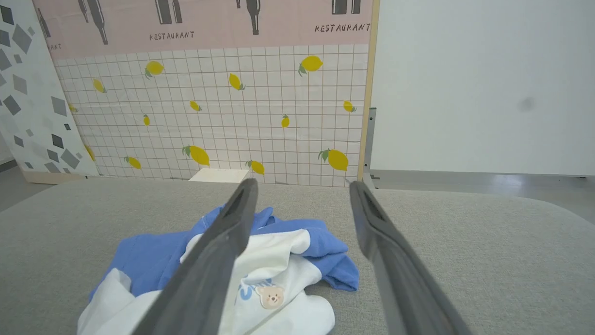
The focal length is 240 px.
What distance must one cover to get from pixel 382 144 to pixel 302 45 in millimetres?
561

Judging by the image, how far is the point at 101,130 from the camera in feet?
3.376

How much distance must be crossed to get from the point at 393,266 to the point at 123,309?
210 millimetres

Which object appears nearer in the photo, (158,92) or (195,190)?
(195,190)

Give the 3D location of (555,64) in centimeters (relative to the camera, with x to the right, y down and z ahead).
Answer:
(97.3, -38.7, 85.3)

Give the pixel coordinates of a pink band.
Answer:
(202, 20)

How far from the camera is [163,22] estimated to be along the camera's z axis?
800mm

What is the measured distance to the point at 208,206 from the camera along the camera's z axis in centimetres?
39.6

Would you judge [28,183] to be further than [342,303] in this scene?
Yes

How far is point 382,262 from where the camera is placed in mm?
74

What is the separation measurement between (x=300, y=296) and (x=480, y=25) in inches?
43.47

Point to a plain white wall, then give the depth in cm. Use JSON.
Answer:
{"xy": [483, 78], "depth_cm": 91.1}

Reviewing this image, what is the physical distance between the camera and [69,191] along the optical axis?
47.4 cm

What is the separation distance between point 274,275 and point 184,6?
0.920m

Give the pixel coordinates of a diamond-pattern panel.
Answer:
(19, 88)

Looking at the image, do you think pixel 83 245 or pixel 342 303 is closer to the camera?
pixel 342 303

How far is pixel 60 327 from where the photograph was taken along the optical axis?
21.5cm

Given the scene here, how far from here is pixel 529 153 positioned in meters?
1.006

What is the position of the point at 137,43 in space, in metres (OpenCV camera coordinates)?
(-0.587, -0.455, 0.843)

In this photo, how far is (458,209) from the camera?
385 millimetres
